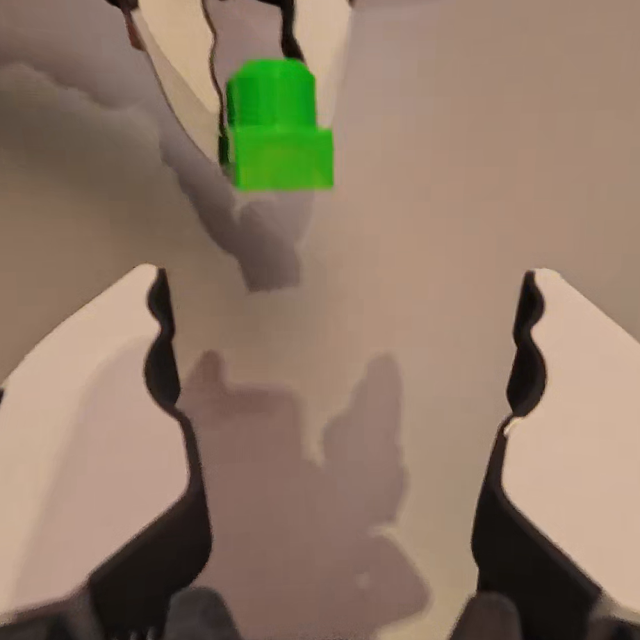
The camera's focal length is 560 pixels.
Operator: Which sits further from the lens, the spot at pixel (x=564, y=631) or the spot at pixel (x=197, y=378)?
Robot: the spot at pixel (x=197, y=378)
Operator: How far back from the lens is the spot at pixel (x=153, y=334)?
Robot: 4.0 inches
Operator: Is the spot at pixel (x=315, y=509) farther from the camera than the spot at pixel (x=513, y=252), or is it the other way around?
Robot: the spot at pixel (x=513, y=252)
Operator: Can you estimate how far the spot at pixel (x=153, y=334) is from the spot at pixel (x=283, y=505)?
Robot: 8.4 inches
Operator: Is the spot at pixel (x=171, y=192) less than 8.8 inches away from where the picture was taken?
Robot: no
